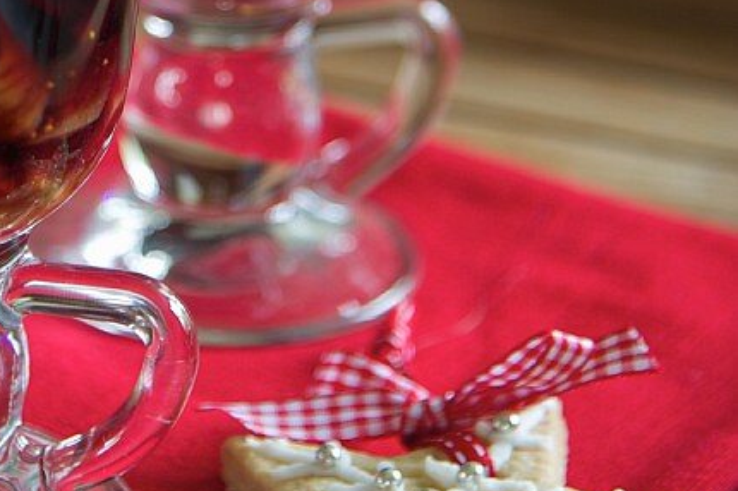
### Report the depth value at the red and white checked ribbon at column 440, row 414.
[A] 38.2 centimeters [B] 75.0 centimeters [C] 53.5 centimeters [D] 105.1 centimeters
C

